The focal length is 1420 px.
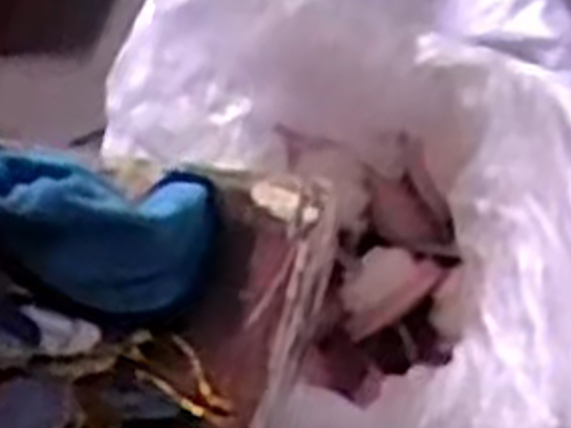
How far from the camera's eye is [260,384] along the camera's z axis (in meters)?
0.674

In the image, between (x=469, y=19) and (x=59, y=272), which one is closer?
(x=59, y=272)

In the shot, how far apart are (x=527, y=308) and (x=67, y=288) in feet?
1.019

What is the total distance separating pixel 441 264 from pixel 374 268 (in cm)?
4.9

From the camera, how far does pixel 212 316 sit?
0.722 metres

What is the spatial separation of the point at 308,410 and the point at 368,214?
18.6 cm

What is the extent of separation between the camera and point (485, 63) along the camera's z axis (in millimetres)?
897

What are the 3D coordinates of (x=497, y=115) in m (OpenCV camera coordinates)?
(0.125, -0.059, 0.878)

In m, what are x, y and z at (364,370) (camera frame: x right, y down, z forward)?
(0.055, 0.111, 1.028)

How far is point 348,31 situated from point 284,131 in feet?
0.271

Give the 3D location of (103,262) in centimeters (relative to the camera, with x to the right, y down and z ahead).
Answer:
(-9.0, 2.4, 69.9)

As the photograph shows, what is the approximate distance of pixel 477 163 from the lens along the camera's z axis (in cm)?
87.8

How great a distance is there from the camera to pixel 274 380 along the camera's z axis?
67.9 cm

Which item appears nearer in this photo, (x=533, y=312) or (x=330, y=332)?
(x=533, y=312)

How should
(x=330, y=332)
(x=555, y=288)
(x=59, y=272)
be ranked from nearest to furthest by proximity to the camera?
(x=59, y=272), (x=555, y=288), (x=330, y=332)

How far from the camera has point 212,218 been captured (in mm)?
747

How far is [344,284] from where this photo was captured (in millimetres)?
975

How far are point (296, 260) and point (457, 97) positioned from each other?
8.57 inches

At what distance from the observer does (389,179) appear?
98.6 centimetres

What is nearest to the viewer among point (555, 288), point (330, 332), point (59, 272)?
point (59, 272)

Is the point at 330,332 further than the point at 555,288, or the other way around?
the point at 330,332

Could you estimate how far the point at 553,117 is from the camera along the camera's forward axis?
88.7 cm

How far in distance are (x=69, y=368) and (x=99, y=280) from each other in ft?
0.162
